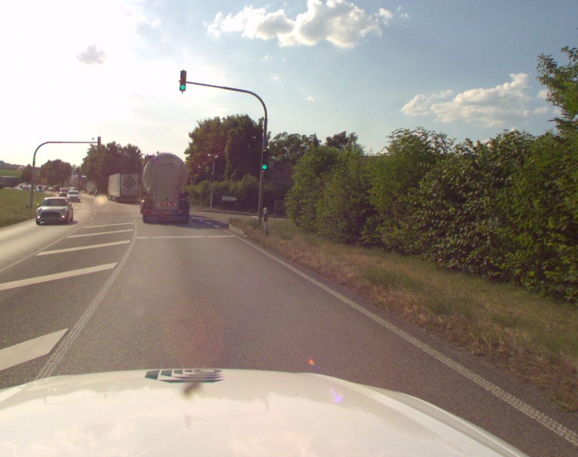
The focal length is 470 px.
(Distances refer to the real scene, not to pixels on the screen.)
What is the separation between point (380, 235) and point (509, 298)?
6093mm

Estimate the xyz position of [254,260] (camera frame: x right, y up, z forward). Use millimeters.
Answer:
(-900, -729, 10860)

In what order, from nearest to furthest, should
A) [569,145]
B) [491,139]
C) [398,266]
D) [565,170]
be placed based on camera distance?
[569,145] → [565,170] → [491,139] → [398,266]

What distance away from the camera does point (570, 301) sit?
309 inches

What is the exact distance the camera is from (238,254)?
11.9 meters

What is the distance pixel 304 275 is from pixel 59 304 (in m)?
4.54

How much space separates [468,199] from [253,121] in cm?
4097

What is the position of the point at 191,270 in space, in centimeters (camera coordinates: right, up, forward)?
(-201, -83, 925)

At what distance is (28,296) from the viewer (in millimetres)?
6267

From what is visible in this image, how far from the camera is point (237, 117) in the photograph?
5547 centimetres

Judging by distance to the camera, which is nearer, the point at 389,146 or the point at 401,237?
the point at 401,237

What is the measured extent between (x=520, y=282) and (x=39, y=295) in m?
7.77

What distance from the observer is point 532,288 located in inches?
339

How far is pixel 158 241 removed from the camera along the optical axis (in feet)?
49.1

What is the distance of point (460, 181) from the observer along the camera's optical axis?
11.0 meters

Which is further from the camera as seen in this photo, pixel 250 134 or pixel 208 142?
pixel 208 142

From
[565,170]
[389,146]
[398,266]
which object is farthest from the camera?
[389,146]

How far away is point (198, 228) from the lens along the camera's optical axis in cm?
2065

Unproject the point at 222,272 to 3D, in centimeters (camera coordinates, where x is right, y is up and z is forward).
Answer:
(-137, -85, 910)

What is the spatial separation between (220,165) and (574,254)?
150 ft

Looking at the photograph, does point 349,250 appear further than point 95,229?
No

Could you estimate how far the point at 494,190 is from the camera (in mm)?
9622

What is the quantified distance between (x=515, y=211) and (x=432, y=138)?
6165 millimetres
